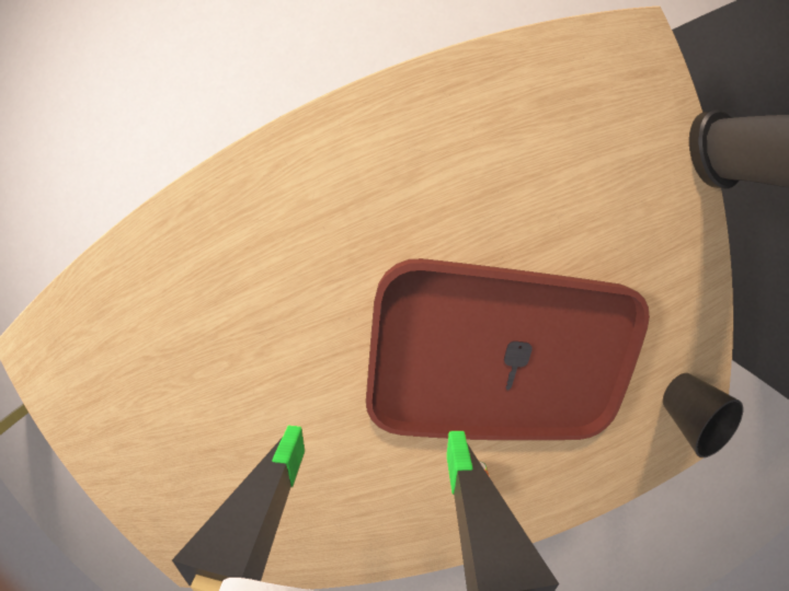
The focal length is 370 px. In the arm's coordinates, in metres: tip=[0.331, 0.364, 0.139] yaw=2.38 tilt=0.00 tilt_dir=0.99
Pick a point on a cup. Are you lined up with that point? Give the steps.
Cup: at (698, 408)
Going straight down, the gripper lands at: (388, 307)
Offset right in the picture ~ 0.350 m
Offset up in the picture ~ -0.093 m
Picture right, in the arm's axes = (cos(yaw), sin(yaw)) = (cos(2.38), sin(2.38)) = (-0.724, 0.690)
Picture up, in the arm's axes = (-sin(yaw), cos(yaw)) = (-0.690, -0.724)
Move = offset right * picture right + offset up * picture up = 0.350 * (-0.724, 0.690) + (-0.093) * (-0.690, -0.724) = (-0.189, 0.309) m
Target = tip + move = (0.331, 0.364) + (-0.189, 0.309) = (0.142, 0.673) m
Distance to move = sqrt((-0.189)**2 + 0.309**2) = 0.362 m
Lined up (within 0.02 m)? 0.362 >= 0.02, so no
